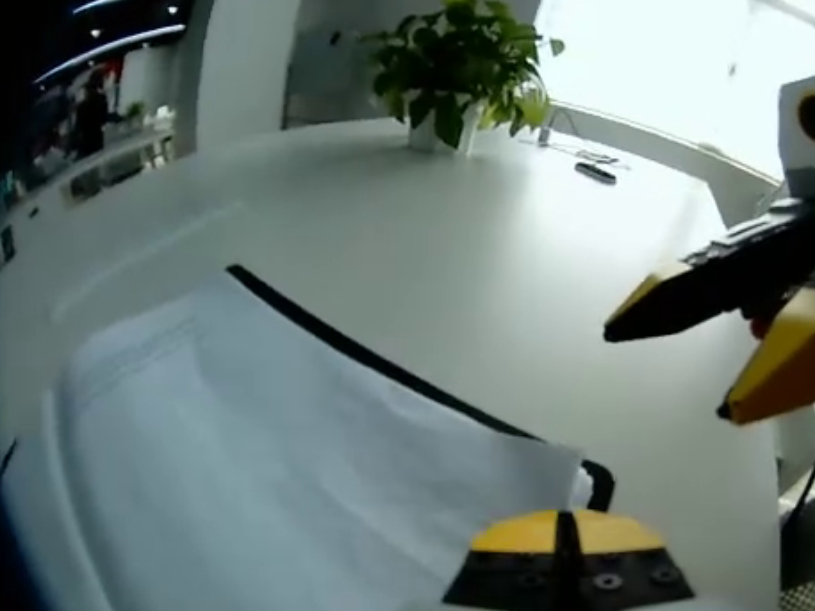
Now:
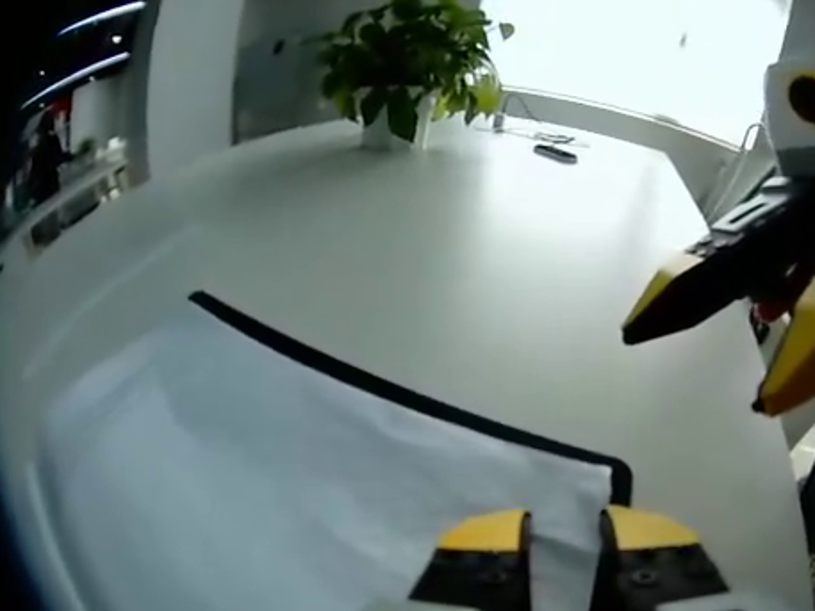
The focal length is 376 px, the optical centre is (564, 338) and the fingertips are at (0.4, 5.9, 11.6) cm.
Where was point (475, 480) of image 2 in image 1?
[475, 471]
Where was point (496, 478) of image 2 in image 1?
[492, 471]
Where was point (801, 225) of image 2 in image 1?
[803, 246]
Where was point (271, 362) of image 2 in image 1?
[299, 339]
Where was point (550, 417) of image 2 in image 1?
[551, 422]
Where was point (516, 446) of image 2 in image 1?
[511, 443]
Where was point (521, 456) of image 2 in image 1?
[511, 453]
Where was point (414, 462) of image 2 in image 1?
[424, 447]
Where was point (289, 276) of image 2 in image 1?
[324, 263]
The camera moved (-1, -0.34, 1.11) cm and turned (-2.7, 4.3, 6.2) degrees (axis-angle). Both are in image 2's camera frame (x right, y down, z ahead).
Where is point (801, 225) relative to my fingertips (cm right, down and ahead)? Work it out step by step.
Match in image 1: (803, 246)
Lens distortion: too large to triangulate
Estimated depth ≈ 12.2 cm
Right of the camera ≈ 9.4 cm
Down from the camera ≈ -4.5 cm
Offset = (right, down, depth) - fingertips = (9.4, -4.5, 12.2) - (0.4, 5.9, 11.6) = (9.0, -10.4, 0.6) cm
Between the fingers? no
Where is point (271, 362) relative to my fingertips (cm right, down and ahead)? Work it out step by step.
Match in image 1: (299, 339)
Lens distortion: too large to triangulate
Estimated depth ≈ 14.8 cm
Right of the camera ≈ -14.9 cm
Down from the camera ≈ 1.2 cm
Offset = (right, down, depth) - fingertips = (-14.9, 1.2, 14.8) - (0.4, 5.9, 11.6) = (-15.3, -4.7, 3.2) cm
Between the fingers? no
